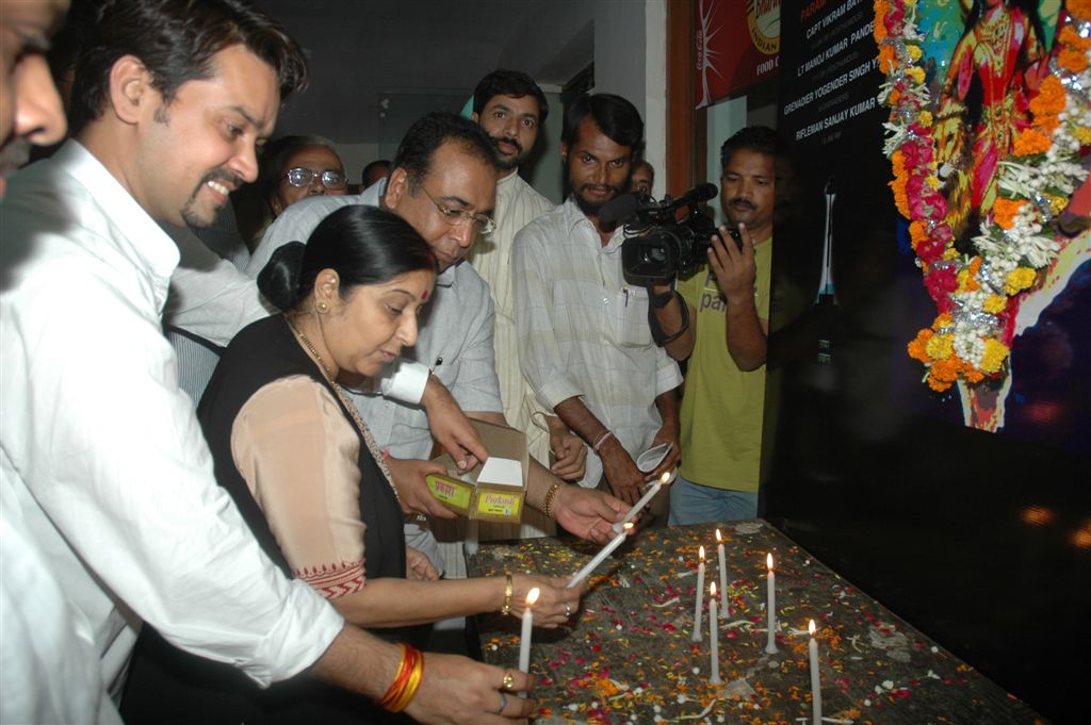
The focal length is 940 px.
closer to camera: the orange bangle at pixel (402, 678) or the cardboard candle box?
orange bangle
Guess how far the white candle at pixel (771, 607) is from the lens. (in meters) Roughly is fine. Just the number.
1.4
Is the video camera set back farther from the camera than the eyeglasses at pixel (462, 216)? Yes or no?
Yes.
